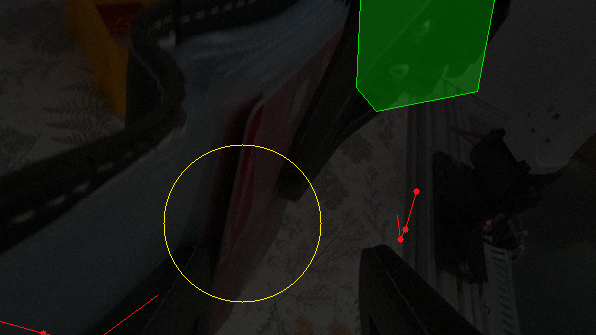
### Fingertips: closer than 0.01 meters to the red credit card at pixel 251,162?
No

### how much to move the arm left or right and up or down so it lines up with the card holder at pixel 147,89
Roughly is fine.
Left: 0.02 meters / up: 0.05 meters

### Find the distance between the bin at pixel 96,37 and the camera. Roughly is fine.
Roughly 0.47 meters

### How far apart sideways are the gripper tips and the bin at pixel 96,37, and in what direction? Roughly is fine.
Left: 0.20 meters

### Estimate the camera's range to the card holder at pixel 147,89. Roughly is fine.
Roughly 0.06 meters

